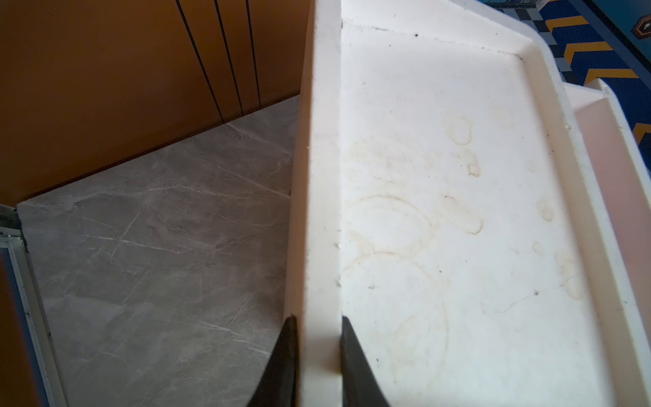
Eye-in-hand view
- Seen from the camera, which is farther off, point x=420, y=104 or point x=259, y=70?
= point x=259, y=70
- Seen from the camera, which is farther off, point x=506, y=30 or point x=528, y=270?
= point x=506, y=30
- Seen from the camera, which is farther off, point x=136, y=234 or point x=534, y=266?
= point x=136, y=234
